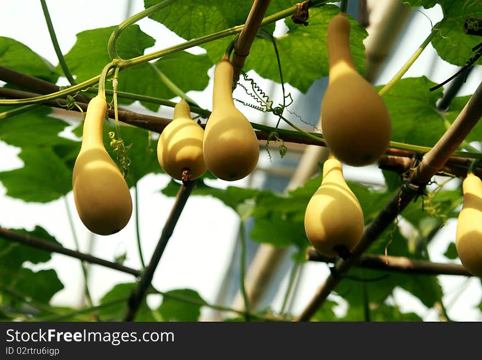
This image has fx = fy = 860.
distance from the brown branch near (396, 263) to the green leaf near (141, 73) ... 2 ft.
